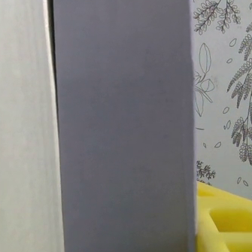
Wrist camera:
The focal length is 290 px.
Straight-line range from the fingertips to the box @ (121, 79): 5.3 cm.
